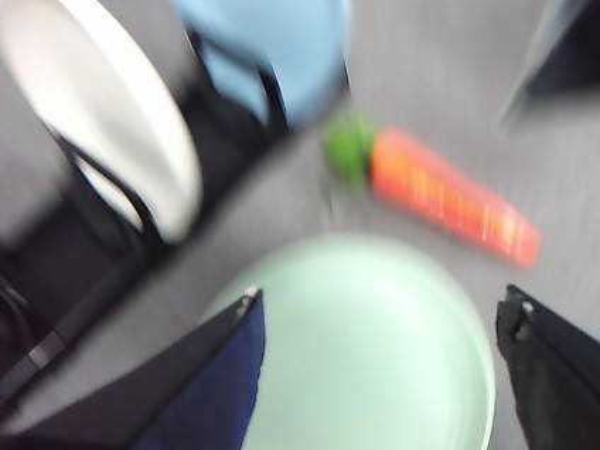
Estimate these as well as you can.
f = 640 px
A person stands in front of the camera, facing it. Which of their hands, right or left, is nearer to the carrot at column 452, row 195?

Left

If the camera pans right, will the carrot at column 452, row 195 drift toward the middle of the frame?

Yes

